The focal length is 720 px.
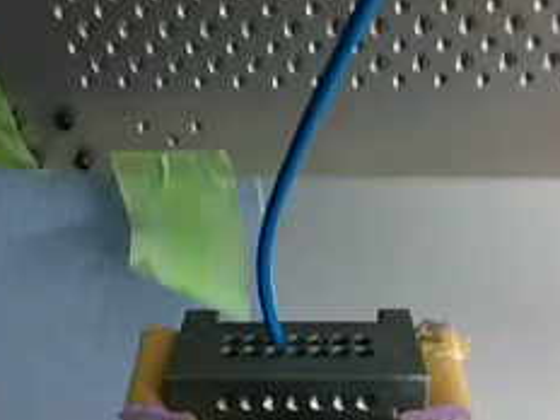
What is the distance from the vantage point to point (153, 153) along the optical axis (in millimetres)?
402

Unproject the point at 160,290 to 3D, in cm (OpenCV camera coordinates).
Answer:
(-7.8, 5.3, 47.1)

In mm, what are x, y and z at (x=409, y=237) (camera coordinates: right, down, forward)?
(81, 17, 454)

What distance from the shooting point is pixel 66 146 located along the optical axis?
1.358 ft

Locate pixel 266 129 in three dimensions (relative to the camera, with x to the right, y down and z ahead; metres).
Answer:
(-0.007, -0.043, 0.388)

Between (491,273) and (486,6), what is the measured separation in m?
0.203

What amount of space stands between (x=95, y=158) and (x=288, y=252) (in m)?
0.138

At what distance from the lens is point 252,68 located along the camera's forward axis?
14.31 inches

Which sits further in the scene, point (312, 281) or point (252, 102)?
point (312, 281)

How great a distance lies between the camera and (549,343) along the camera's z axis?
523mm

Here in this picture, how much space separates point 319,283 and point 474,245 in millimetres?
108

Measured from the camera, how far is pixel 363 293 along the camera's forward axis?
50.2 cm

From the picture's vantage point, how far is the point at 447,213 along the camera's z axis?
43.6 cm

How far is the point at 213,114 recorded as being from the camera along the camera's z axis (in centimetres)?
38.6

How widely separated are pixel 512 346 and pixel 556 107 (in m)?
0.231

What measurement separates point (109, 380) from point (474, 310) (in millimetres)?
275

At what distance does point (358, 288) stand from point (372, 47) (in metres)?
0.201

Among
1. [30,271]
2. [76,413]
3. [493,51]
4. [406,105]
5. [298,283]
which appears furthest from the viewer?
[76,413]

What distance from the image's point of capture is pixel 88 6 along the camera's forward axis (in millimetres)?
347

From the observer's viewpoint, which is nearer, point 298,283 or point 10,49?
point 10,49

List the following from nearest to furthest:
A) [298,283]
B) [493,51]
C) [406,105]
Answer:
[493,51], [406,105], [298,283]

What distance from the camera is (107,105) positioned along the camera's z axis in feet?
1.282

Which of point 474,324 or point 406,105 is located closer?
point 406,105
